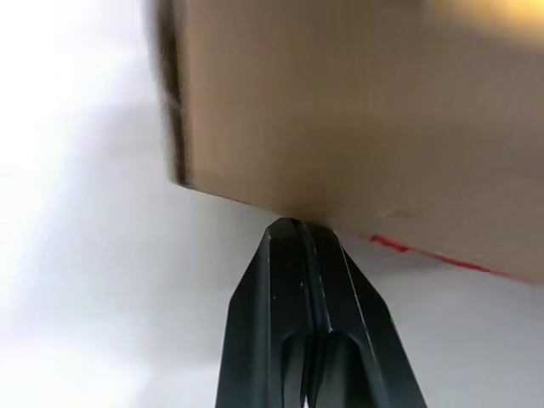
More than 0.03m between the camera and the spot at (360, 336)? -> Yes.
How far back from the lens is the spot at (404, 239)? -> 0.073m.
the camera and the spot at (179, 127) more than 0.1m apart? -> No.
Say the depth of the spot at (316, 252). -> 0.069m.
